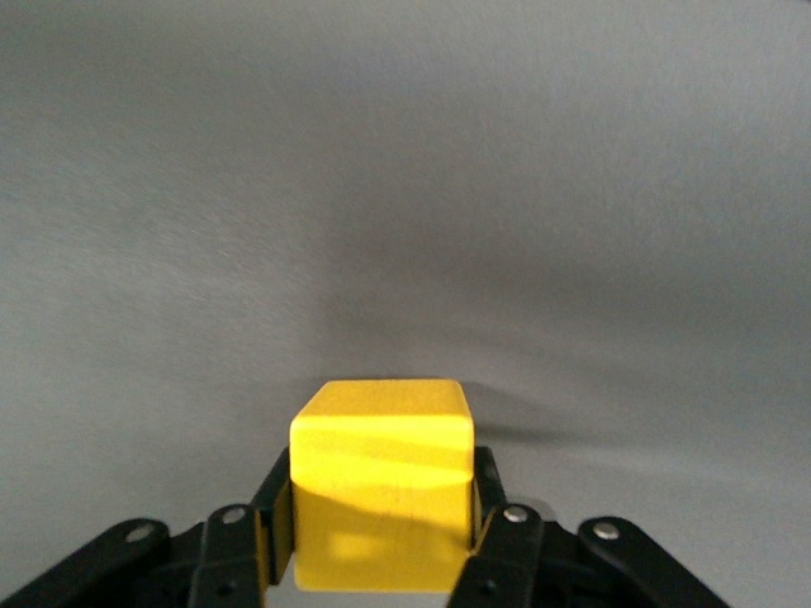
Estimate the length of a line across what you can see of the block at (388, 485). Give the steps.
Actual size ≈ 4.9 cm
Opposite edges: (293, 485), (474, 485)
Size in the image = 474 - 293 = 181 px
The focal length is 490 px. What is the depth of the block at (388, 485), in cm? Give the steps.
Distance = focal length · actual size / size in the image = 490 · 4.9 / 181 = 13.3 cm
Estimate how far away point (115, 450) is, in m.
0.196
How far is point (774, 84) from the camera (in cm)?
18.7
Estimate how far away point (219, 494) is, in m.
0.196
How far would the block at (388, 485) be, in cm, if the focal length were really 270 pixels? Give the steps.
Distance = focal length · actual size / size in the image = 270 · 4.9 / 181 = 7.3 cm
